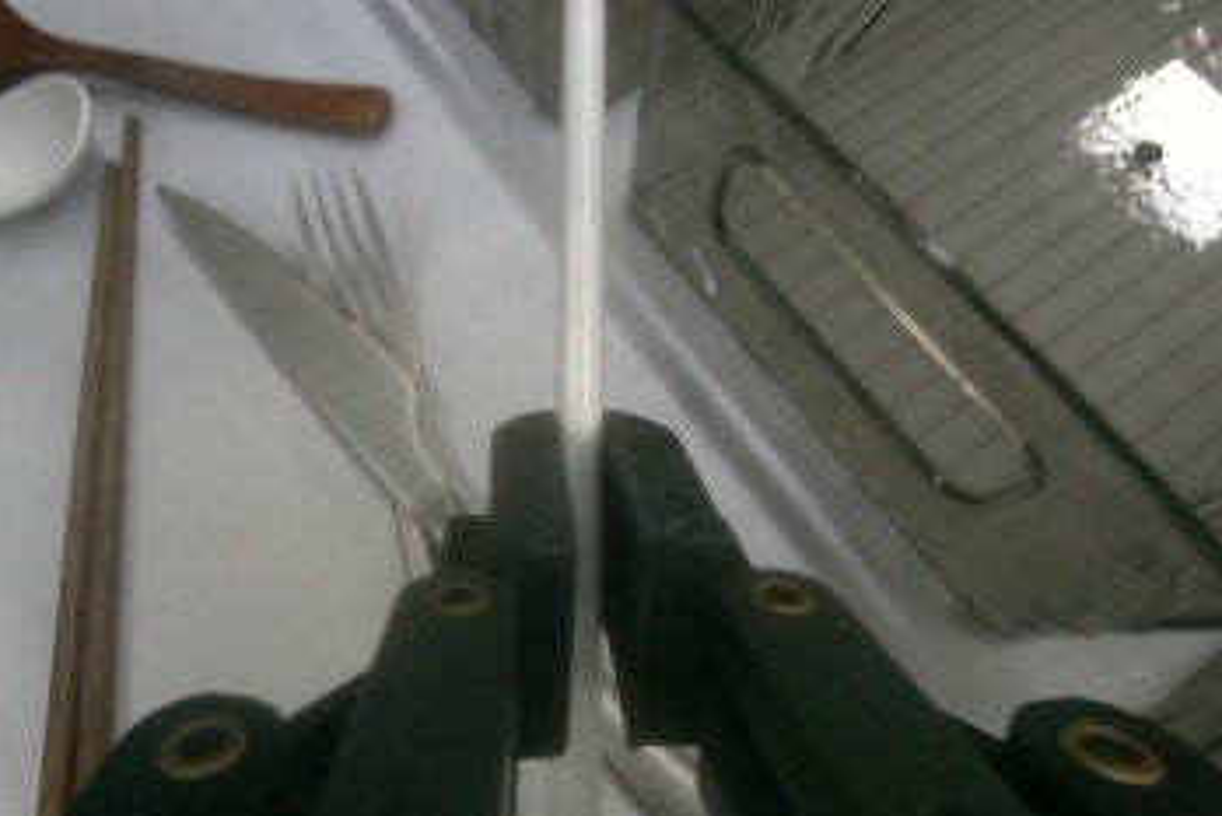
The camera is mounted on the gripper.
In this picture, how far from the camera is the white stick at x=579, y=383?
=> 8.6 cm
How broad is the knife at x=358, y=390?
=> 2.0 cm
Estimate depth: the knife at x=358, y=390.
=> 19.1 cm
